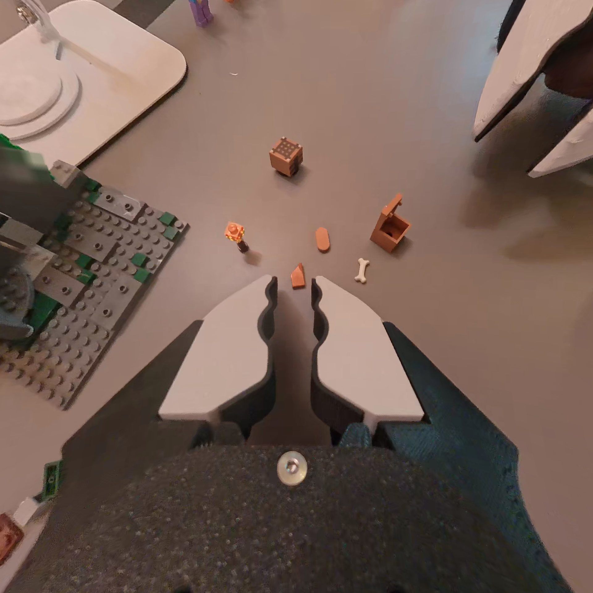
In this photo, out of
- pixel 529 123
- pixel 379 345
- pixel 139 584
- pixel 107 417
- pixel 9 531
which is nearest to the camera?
pixel 139 584

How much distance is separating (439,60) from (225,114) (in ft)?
0.575

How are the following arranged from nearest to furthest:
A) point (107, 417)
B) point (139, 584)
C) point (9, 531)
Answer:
point (139, 584) < point (107, 417) < point (9, 531)

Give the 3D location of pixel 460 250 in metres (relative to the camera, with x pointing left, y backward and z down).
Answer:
(-0.102, -0.154, -0.028)

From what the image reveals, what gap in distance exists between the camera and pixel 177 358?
0.077 m

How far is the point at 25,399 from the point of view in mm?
142

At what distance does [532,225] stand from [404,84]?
142 mm

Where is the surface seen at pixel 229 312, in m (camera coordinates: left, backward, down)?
(0.026, -0.098, 0.006)

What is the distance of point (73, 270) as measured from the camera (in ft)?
0.519

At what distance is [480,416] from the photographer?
6.4 centimetres

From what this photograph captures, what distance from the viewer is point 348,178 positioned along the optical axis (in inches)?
6.81

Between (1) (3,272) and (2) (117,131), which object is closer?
(1) (3,272)

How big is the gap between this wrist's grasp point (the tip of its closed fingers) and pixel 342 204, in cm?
6.7

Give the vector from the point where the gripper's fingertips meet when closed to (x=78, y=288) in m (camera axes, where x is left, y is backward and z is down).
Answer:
(0.132, -0.009, 0.004)

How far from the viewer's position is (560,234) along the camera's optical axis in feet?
0.504

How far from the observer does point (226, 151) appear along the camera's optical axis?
184mm

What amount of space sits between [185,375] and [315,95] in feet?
0.731

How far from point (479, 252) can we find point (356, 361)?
0.130 m

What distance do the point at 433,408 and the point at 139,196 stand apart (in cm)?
21.1

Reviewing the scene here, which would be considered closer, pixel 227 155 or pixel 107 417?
pixel 107 417

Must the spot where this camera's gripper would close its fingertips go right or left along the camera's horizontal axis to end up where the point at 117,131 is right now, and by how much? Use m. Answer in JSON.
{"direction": "left", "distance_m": 0.135}

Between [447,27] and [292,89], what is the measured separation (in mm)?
143

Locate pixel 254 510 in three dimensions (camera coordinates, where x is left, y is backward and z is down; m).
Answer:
(0.007, -0.043, 0.037)

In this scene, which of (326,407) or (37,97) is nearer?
(326,407)

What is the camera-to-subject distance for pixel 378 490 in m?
0.046

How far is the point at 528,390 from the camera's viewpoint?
0.131m

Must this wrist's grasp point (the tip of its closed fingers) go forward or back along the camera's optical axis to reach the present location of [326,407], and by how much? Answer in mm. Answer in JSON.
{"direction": "back", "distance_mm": 73}
